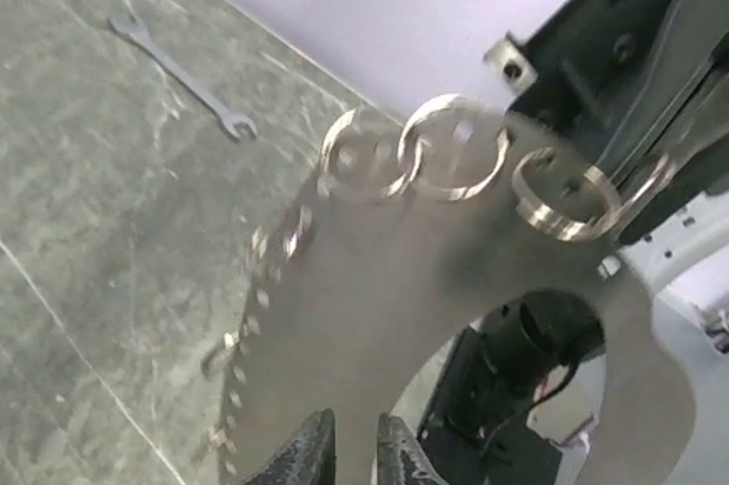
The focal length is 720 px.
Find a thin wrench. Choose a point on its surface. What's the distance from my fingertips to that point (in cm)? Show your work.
Where the fingertips would meet: at (355, 427), depth ≈ 14.9 cm
Thin wrench: at (129, 29), depth ≈ 66.6 cm
Ahead = object depth - fingertip depth = 66.6 - 14.9 = 51.7 cm
Right of the fingertips ≈ -23.2 cm
Down from the fingertips ≈ -31.0 cm
Total distance = √(ahead² + right² + down²) = √(51.7² + (-23.2)² + (-31.0)²) = 64.6 cm
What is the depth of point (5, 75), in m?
0.569
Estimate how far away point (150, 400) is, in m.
0.482
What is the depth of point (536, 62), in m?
0.227
